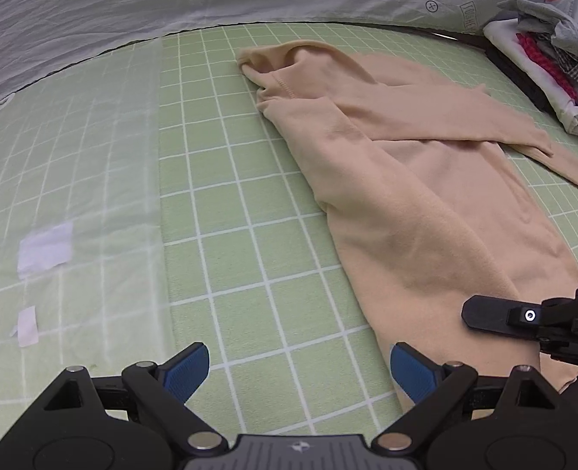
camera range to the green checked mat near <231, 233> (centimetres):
23.0
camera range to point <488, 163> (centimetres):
31.6
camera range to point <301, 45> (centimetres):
29.2
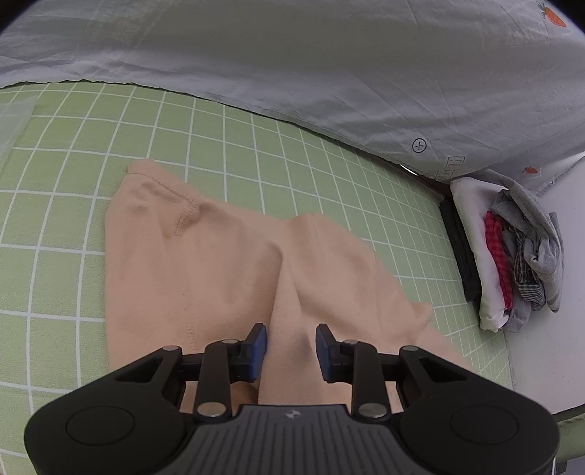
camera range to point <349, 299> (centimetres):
25.4
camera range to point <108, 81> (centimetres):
19.9
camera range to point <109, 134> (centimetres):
18.6
